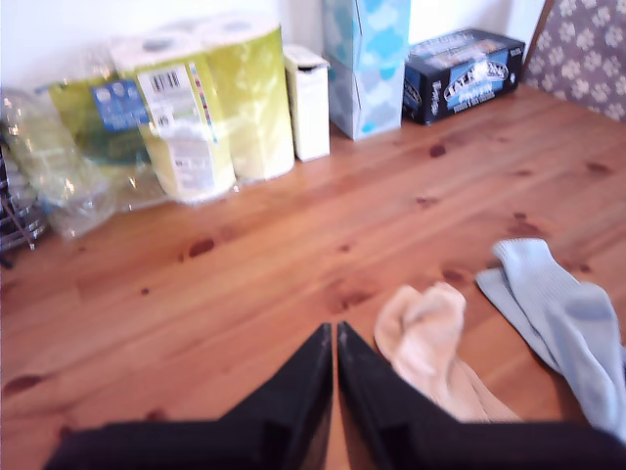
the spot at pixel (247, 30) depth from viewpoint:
0.581 metres.
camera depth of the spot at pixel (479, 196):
0.625 metres.
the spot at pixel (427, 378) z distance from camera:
0.400 metres.
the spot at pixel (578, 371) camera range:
0.376 metres.
